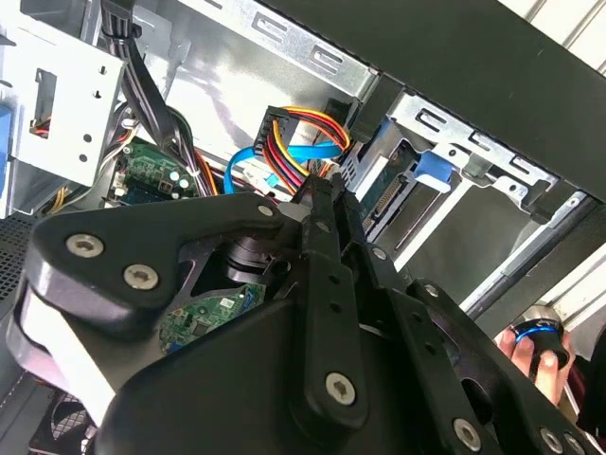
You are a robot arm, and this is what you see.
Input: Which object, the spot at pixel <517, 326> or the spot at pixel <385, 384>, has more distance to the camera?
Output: spot at pixel <517, 326>
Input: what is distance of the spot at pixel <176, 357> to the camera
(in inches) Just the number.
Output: 2.5
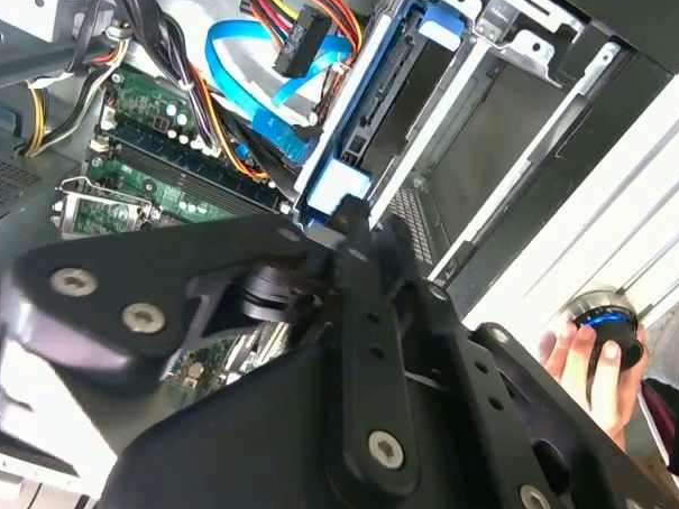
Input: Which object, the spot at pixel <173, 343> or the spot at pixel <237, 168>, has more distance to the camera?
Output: spot at pixel <237, 168>
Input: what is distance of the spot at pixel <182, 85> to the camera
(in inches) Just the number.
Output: 10.5
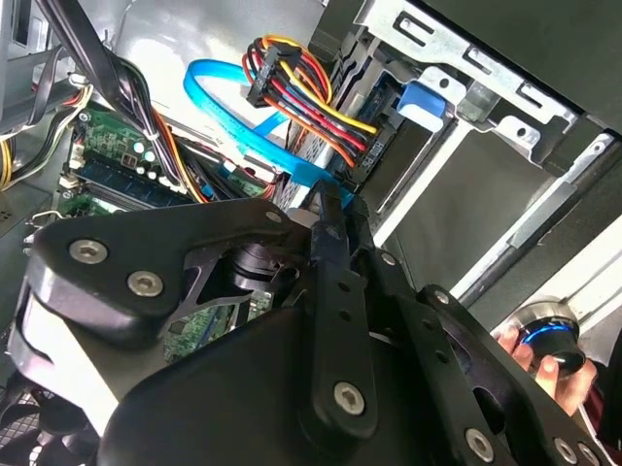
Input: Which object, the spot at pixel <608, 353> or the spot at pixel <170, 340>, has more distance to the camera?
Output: spot at pixel <608, 353>
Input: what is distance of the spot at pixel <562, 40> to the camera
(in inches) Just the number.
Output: 4.3
